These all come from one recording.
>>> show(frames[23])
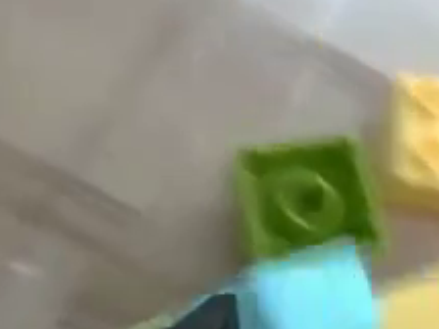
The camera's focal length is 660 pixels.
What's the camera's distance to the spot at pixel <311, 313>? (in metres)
Roughly 0.142 m
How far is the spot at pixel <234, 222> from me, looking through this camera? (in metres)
Roughly 0.186 m
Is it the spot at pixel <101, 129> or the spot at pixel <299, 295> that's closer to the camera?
The spot at pixel <299, 295>
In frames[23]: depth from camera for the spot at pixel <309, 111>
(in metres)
Roughly 0.201 m
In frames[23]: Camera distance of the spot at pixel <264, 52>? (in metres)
Roughly 0.208 m
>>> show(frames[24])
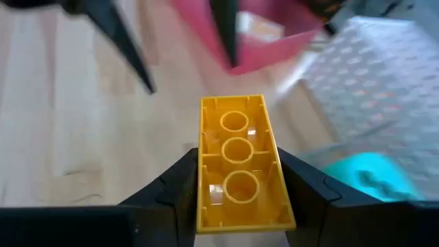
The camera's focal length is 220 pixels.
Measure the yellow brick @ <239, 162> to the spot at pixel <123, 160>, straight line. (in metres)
Roughly 0.185 m
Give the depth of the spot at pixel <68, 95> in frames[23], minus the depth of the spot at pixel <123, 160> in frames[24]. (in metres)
-0.042 m
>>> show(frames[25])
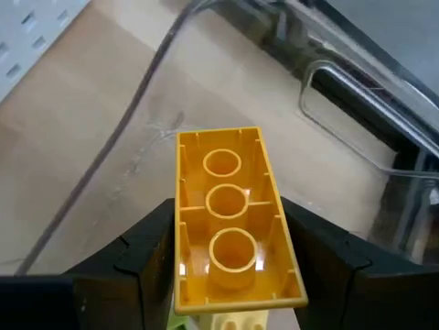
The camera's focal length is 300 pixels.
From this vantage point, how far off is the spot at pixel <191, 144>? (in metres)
Roughly 0.111 m
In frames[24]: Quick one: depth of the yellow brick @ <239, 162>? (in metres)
Roughly 0.089 m
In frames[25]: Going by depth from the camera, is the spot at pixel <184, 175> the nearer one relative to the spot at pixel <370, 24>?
Yes
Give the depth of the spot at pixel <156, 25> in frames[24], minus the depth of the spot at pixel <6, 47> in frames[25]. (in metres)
0.234 m
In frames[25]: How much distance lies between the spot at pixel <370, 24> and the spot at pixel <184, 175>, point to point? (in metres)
Roughly 0.238 m
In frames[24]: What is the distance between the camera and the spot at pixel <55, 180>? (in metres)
Roughly 0.209 m
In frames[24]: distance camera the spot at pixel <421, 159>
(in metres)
Roughly 0.249 m
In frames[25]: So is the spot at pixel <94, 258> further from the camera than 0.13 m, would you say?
No
